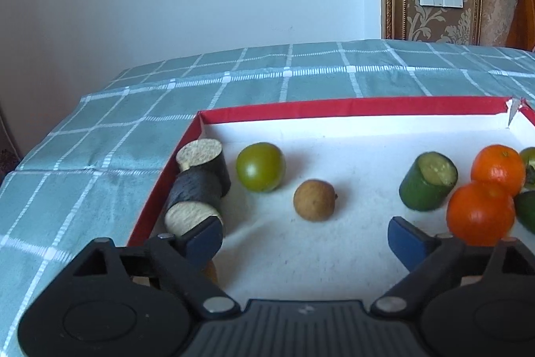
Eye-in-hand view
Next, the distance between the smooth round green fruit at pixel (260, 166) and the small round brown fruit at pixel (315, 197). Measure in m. 0.042 m
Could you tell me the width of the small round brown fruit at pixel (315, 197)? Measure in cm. 2.4 cm
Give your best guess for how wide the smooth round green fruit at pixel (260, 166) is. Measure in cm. 3.3 cm
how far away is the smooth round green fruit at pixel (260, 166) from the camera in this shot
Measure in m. 0.186 m
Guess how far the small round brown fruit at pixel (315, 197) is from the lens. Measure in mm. 168 mm
